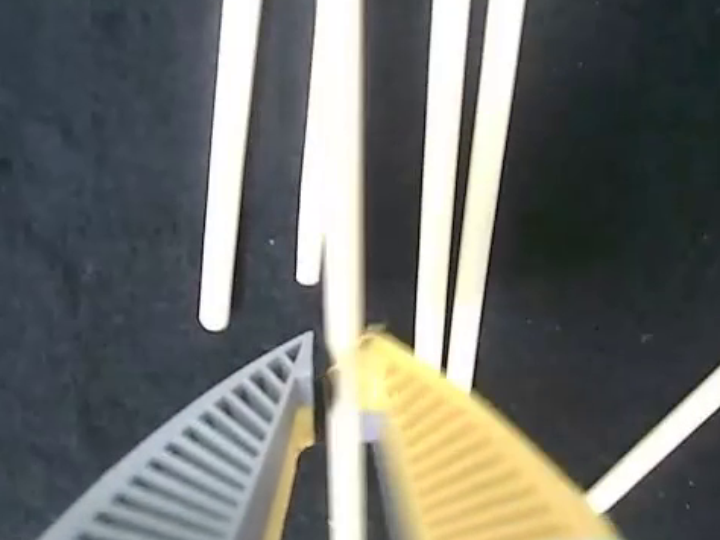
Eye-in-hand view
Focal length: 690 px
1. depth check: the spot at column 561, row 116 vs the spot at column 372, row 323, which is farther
the spot at column 372, row 323
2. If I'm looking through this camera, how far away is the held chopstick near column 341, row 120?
about 119 millimeters
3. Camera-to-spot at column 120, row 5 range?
about 113 millimeters
